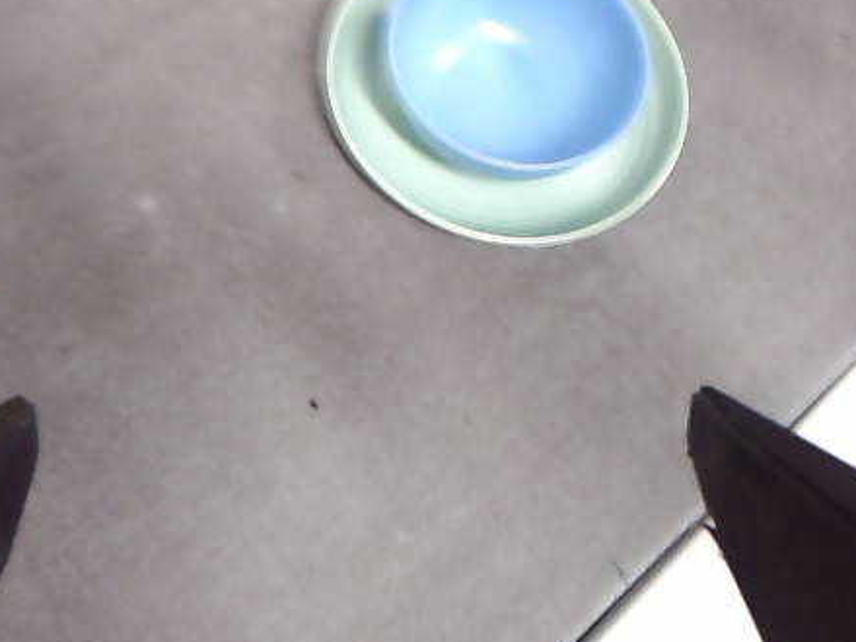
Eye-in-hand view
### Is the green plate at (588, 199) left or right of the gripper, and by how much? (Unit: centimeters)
12.0 right

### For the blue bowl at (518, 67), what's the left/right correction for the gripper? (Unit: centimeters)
8.6 right

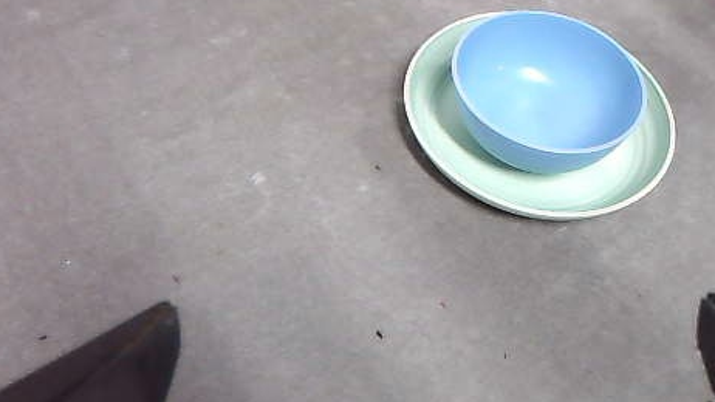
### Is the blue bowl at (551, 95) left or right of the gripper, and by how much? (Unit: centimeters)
8.3 right

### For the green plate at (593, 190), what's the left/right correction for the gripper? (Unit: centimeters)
10.6 right

